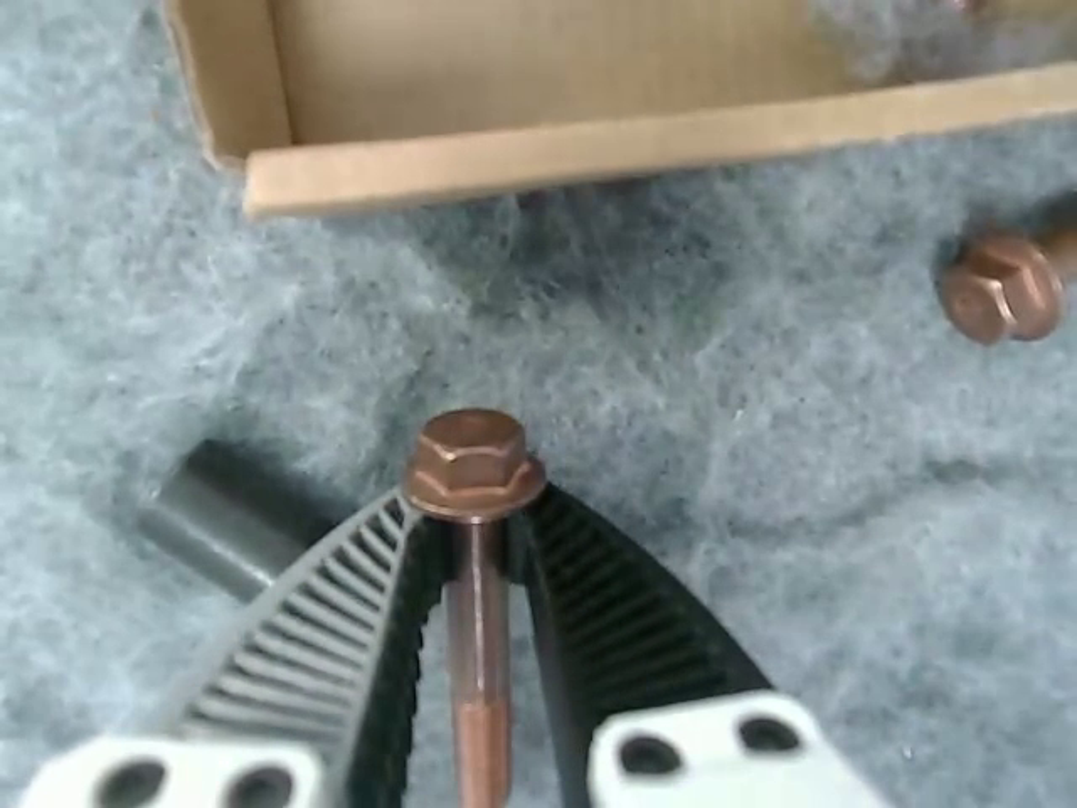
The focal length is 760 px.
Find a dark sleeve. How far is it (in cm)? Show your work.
Position in the image: (214, 515)
Opposite edges: (198, 571), (283, 465)
Size in the image = √((283 − 198)² + (571 − 465)²) = 136 px
Physical size ≈ 2.1 cm
Distance from the camera = focal length × physical size / size in the image = 760 × 2.1 / 136 = 11.7 cm
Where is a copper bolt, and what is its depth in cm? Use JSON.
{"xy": [480, 590], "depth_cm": 11.3}
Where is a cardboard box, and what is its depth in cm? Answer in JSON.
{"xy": [554, 150], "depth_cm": 7.8}
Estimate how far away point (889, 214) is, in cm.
12.0
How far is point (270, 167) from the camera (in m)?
0.08
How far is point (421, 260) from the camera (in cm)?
11.8
